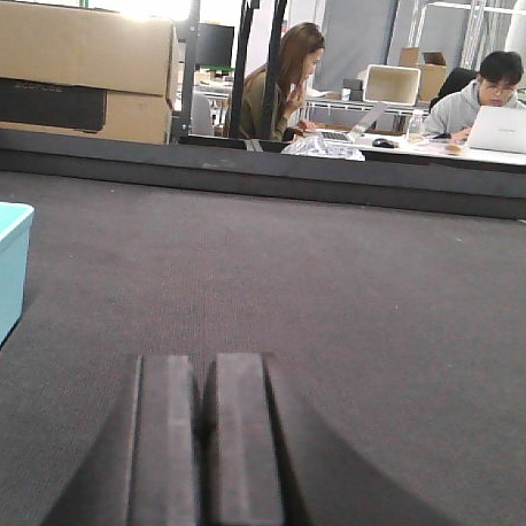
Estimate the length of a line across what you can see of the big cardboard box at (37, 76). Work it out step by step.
Actual size ~ 21.4 cm
Endpoints: (32, 129), (44, 5)
Size in pixels = sqrt((44 - 32)**2 + (129 - 5)**2) = 125 px
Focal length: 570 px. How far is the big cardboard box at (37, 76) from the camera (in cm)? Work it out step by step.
Depth = focal length * actual size / size in pixels = 570 * 21.4 / 125 = 97.6 cm
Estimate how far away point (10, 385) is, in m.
0.41
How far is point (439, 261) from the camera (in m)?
0.77
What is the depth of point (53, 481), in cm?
32.6
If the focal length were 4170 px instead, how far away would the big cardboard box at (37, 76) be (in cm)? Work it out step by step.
Depth = focal length * actual size / size in pixels = 4170 * 21.4 / 125 = 713.9 cm
